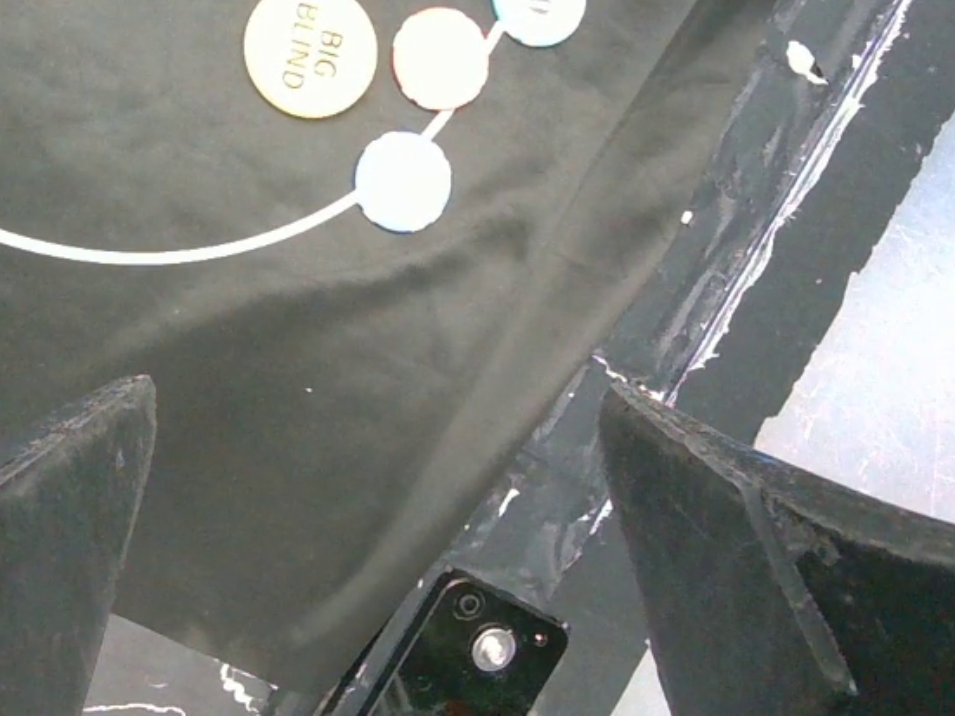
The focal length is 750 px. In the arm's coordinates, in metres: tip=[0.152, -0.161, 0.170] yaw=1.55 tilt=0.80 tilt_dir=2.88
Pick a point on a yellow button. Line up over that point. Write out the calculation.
Yellow button: at (309, 30)
Spot straight below the gripper: (284, 312)
Error right in the picture ≈ 0.010 m
Error up in the picture ≈ 0.108 m
Picture right, in the arm's axes = (cos(yaw), sin(yaw)) = (cos(1.55), sin(1.55)) = (0.021, 1.000)
Picture up, in the arm's axes = (-sin(yaw), cos(yaw)) = (-1.000, 0.021)
Move = error right * picture right + error up * picture up = 0.010 * (0.021, 1.000) + 0.108 * (-1.000, 0.021) = (-0.108, 0.012) m
New position = tip + move = (0.152, -0.161) + (-0.108, 0.012) = (0.044, -0.149) m
Distance to move = sqrt((-0.108)^2 + 0.012^2) = 0.109 m
Lined up before moving (within 0.02 m)? 0.109 >= 0.02, so no
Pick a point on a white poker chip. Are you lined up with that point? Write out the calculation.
White poker chip: at (442, 52)
Spot straight below the gripper: (284, 312)
Error right in the picture ≈ 0.064 m
Error up in the picture ≈ 0.103 m
Picture right, in the arm's axes = (cos(yaw), sin(yaw)) = (cos(1.55), sin(1.55)) = (0.021, 1.000)
Picture up, in the arm's axes = (-sin(yaw), cos(yaw)) = (-1.000, 0.021)
Move = error right * picture right + error up * picture up = 0.064 * (0.021, 1.000) + 0.103 * (-1.000, 0.021) = (-0.102, 0.066) m
New position = tip + move = (0.152, -0.161) + (-0.102, 0.066) = (0.050, -0.095) m
Distance to move = sqrt((-0.102)^2 + 0.066^2) = 0.121 m
Lined up (within 0.02 m)? 0.121 >= 0.02, so no
